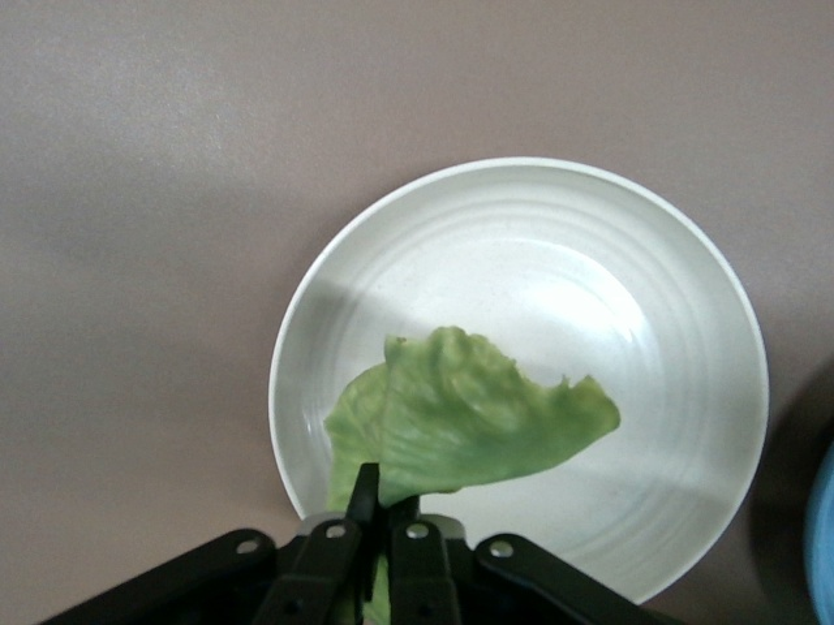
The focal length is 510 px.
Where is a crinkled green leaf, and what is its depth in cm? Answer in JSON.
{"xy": [469, 422], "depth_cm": 13.9}
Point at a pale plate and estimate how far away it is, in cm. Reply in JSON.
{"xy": [652, 300], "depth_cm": 20.9}
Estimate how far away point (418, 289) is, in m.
0.214
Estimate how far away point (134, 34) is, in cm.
20.9
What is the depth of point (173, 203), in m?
0.219
